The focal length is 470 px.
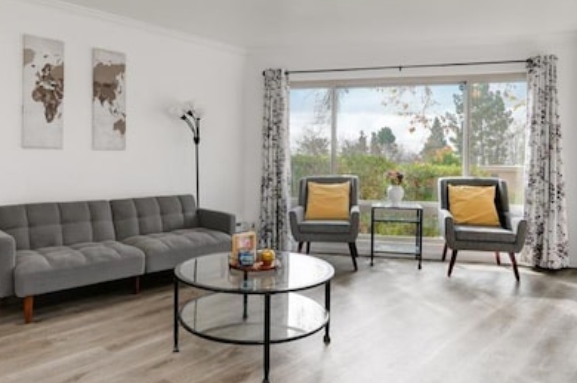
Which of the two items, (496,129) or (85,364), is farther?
(496,129)

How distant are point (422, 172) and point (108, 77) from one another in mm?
3709

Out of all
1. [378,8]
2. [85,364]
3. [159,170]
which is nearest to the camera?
[85,364]

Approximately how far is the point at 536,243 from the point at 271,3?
12.1 feet

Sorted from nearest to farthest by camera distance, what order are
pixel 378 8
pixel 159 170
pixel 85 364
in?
pixel 85 364, pixel 378 8, pixel 159 170

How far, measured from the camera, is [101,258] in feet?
11.7

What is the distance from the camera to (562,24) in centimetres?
472

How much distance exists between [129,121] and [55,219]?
4.26 ft

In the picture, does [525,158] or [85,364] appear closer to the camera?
[85,364]

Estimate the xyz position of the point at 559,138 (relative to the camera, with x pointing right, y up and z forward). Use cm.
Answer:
(287, 57, 499)

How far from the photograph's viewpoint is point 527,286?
4409mm

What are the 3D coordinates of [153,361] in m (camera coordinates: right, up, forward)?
(-0.78, -0.97, 2.72)

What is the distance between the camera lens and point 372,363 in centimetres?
274

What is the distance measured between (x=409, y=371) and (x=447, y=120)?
12.3 feet

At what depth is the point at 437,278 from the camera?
182 inches

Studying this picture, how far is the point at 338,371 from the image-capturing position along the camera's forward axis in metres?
2.62

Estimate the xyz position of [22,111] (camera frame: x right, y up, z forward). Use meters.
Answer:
(-2.28, 0.69, 3.92)

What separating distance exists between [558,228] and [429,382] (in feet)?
10.9

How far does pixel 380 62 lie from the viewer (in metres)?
5.64

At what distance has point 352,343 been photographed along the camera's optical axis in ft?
9.87

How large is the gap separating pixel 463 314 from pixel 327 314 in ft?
3.96

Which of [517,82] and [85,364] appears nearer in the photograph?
[85,364]

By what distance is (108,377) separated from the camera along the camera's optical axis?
252 centimetres
